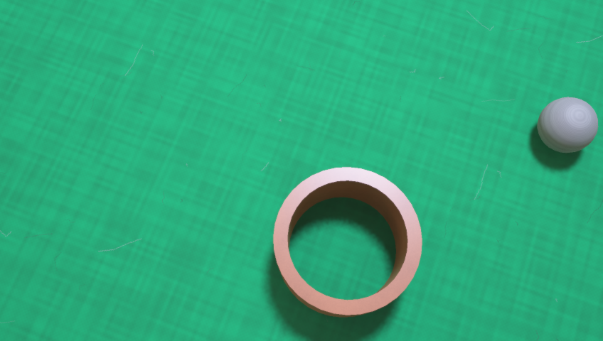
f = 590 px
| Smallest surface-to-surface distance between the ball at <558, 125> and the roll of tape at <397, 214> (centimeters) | 11.6 centimeters |
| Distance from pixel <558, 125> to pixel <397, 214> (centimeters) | 13.1 centimeters |
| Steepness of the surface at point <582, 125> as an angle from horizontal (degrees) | 21 deg |
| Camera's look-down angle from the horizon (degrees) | 74 deg |
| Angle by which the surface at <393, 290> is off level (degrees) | 0 deg |
